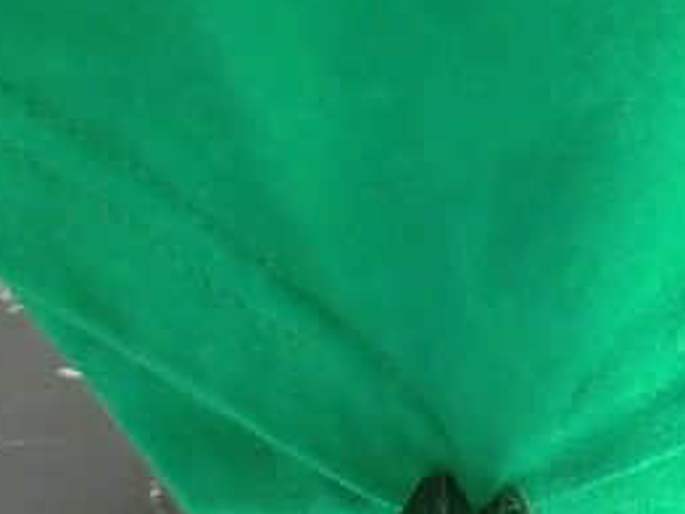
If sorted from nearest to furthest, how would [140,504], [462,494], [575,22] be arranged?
[575,22] → [462,494] → [140,504]

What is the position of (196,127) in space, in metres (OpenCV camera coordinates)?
(-0.017, -0.015, 0.127)

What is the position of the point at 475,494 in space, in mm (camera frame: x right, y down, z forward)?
(19, 35, 147)

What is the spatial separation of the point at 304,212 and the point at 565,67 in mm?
36

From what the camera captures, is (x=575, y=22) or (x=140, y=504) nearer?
(x=575, y=22)

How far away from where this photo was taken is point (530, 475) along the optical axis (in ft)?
0.477

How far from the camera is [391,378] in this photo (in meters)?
0.140

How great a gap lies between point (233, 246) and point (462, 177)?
0.100 ft

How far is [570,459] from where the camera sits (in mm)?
143

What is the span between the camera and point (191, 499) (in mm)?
154

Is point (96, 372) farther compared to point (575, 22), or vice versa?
point (96, 372)

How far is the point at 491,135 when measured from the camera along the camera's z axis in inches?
4.80

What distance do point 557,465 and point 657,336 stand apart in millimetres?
26

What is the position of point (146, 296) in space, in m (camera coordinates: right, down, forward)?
(-0.024, 0.005, 0.136)

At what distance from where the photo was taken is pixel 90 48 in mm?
124

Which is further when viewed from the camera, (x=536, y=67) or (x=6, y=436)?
(x=6, y=436)

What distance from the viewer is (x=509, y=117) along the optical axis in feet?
0.396

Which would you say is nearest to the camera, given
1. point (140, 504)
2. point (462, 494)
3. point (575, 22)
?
point (575, 22)

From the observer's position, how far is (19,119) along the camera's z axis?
0.421 ft

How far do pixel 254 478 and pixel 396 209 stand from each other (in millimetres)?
48

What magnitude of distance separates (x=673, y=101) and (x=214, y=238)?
58 mm

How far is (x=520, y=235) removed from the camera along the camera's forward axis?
12.7 cm
